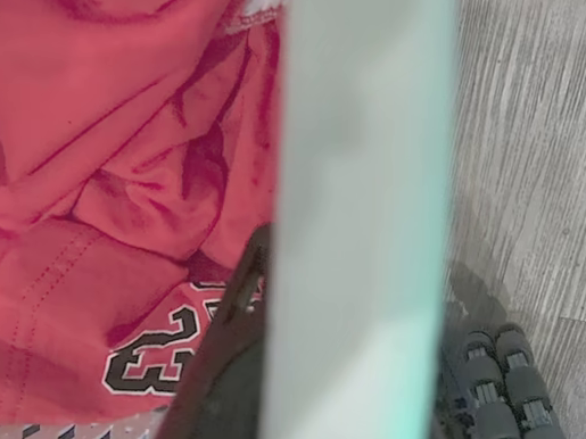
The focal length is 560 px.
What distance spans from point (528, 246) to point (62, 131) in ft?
1.120

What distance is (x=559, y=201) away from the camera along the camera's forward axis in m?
0.386

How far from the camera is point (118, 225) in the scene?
6.63 inches

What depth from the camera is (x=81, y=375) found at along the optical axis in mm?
169

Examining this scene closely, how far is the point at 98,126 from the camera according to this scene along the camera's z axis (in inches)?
5.94

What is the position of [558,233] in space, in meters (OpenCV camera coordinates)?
(0.184, 0.009, 0.393)

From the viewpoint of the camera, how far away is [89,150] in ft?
0.508

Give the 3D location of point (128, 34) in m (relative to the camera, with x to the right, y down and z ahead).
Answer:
(-0.040, -0.045, 0.132)

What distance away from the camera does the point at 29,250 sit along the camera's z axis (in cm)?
16.6

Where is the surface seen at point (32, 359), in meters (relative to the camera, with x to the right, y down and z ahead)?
(-0.075, 0.040, 0.167)

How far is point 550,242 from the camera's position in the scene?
0.396 m

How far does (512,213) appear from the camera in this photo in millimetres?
393

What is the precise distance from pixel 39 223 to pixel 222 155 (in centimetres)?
5.9

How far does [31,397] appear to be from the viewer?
0.169 m
